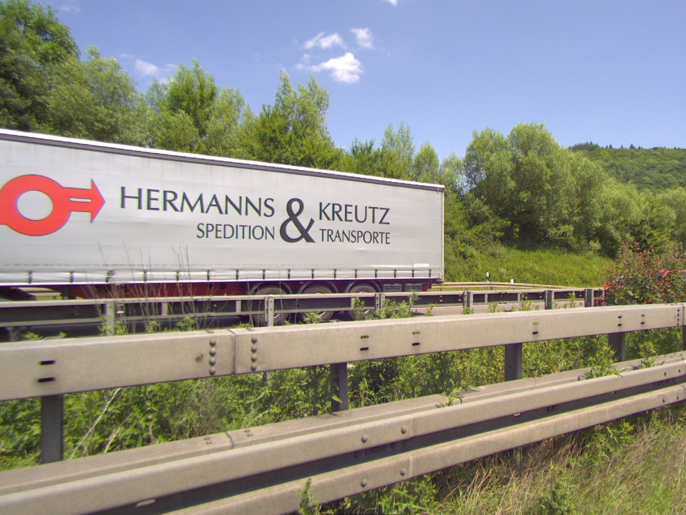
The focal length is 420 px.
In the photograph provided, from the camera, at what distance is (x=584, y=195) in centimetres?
3817

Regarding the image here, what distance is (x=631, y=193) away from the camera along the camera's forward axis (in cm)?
4541

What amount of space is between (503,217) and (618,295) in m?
31.9

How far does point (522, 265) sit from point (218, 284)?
91.2ft

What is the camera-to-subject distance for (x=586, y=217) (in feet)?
130

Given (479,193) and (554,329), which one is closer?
(554,329)

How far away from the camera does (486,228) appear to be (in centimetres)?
3319

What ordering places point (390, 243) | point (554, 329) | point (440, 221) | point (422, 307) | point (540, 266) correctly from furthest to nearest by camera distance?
point (540, 266)
point (440, 221)
point (390, 243)
point (422, 307)
point (554, 329)

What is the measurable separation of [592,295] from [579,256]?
36218 mm

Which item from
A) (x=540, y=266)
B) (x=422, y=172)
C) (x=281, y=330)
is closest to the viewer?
(x=281, y=330)

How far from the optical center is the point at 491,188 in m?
36.1

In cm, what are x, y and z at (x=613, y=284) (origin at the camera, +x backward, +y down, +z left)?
(-593, 38, -396)

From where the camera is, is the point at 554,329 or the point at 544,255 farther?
the point at 544,255

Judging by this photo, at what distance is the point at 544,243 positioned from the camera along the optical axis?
38.0 m

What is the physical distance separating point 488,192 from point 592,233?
1536cm

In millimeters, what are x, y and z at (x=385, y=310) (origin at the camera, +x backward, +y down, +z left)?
(-4303, 519, -440)

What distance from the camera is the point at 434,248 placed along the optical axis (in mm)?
13225

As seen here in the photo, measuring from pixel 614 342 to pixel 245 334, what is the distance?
7323mm

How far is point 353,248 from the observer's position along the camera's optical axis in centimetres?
1197

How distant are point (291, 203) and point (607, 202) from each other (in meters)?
40.5

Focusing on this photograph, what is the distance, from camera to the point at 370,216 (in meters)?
12.1

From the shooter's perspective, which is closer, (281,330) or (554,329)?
(554,329)

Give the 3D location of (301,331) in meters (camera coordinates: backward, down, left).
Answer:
(-9.63, 1.61, 0.94)
